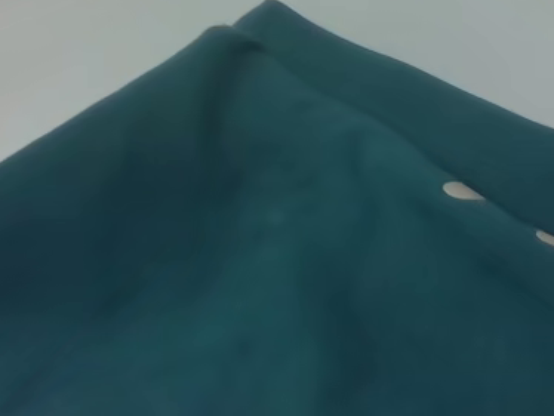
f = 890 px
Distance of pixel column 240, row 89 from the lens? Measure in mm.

About 392 mm

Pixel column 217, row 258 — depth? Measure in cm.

About 33.1 cm

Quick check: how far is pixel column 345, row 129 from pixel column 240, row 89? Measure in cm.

About 5.6 cm

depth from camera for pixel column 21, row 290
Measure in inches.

About 13.2 in

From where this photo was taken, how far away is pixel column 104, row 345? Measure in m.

About 0.312 m

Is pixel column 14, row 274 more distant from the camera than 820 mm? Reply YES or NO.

NO

